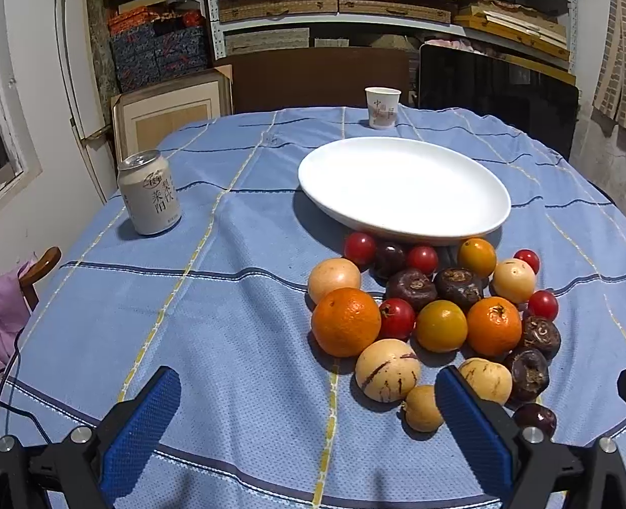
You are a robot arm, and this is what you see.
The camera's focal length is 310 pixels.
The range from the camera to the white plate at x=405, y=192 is 37.1 cm.
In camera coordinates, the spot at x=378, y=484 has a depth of 13.5 cm.
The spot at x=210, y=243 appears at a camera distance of 31.5 cm.
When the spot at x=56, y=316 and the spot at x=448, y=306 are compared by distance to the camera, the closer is the spot at x=448, y=306.
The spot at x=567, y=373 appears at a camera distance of 17.1 cm.
